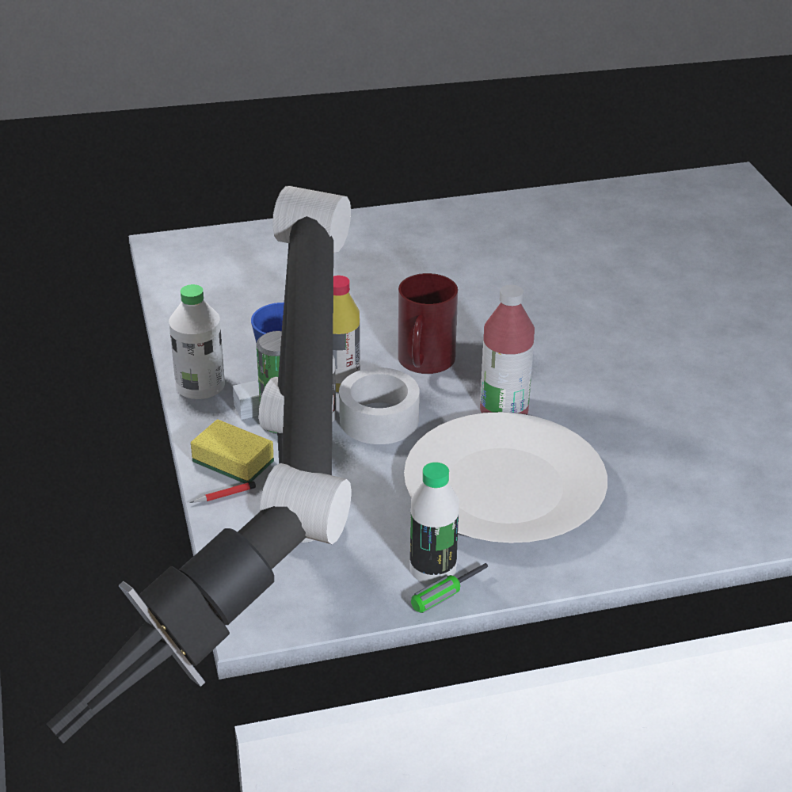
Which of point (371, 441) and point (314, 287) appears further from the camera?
point (371, 441)

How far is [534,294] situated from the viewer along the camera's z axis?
2.204 metres

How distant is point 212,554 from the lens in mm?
1310

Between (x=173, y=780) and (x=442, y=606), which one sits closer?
(x=442, y=606)

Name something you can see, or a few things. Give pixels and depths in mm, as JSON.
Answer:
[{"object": "cube", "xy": [246, 399], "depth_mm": 1933}, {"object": "pen", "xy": [226, 492], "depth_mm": 1820}]

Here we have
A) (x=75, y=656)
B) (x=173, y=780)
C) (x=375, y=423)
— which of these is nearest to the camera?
(x=375, y=423)

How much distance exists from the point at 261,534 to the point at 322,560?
414 mm

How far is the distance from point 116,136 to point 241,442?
2.848 metres

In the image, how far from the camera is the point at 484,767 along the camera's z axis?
1.387 m

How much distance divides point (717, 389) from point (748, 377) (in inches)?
2.23

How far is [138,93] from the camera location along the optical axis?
462.0 cm

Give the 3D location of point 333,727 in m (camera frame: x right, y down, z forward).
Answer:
(-0.055, 0.295, 1.299)

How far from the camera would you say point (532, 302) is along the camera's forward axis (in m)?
2.185

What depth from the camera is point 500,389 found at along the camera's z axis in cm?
191.5

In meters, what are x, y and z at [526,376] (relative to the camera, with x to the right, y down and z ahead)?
(0.171, -0.025, 1.915)

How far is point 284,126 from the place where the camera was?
4.556 m

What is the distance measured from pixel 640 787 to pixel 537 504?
0.436 m

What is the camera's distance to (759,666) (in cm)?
140.0
